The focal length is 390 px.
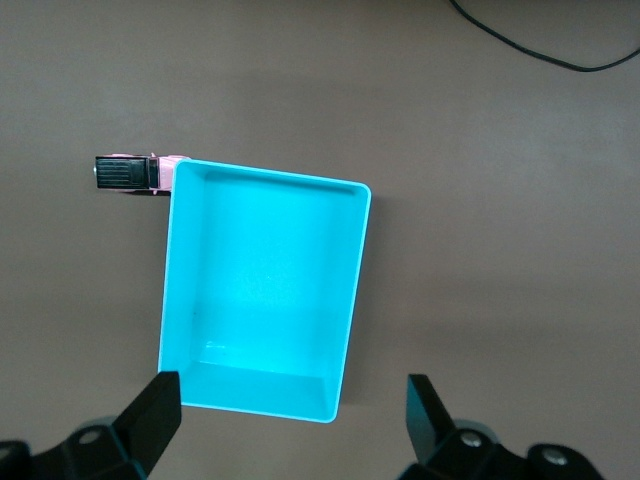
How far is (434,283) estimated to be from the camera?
0.537m

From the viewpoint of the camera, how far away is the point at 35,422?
1.851ft

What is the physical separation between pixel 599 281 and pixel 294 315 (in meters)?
0.429

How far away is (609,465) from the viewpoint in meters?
0.577

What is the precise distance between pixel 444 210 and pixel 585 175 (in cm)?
19.4

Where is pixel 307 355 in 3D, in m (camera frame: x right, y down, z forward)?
(-0.021, 0.161, 0.546)

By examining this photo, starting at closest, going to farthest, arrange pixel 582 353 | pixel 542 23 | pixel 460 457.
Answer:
pixel 460 457 → pixel 542 23 → pixel 582 353

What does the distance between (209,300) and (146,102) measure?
0.273 m

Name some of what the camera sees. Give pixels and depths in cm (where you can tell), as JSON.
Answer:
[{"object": "jeep", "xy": [129, 172], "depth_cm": 45.2}, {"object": "cable", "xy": [585, 69]}]

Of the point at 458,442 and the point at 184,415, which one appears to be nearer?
the point at 458,442

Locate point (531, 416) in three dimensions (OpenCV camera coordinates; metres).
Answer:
(0.309, 0.259, 0.567)

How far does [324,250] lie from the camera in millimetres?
514

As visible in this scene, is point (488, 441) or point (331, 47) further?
point (331, 47)

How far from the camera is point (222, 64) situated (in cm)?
49.3

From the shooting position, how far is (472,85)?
1.634 feet

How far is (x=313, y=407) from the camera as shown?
48.7 centimetres

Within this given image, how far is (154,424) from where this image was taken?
128mm

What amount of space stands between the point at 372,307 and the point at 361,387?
12.2cm
